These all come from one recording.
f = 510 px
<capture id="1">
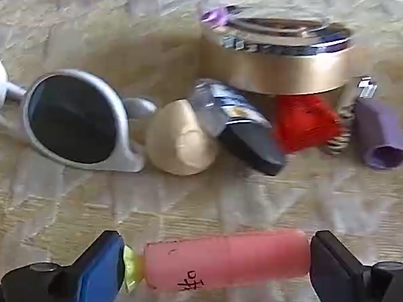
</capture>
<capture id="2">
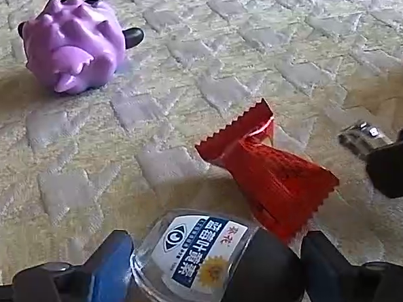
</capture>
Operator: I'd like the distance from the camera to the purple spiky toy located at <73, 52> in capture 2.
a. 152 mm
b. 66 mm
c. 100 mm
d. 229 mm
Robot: d.
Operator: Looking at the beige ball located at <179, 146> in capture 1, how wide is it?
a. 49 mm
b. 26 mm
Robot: b.
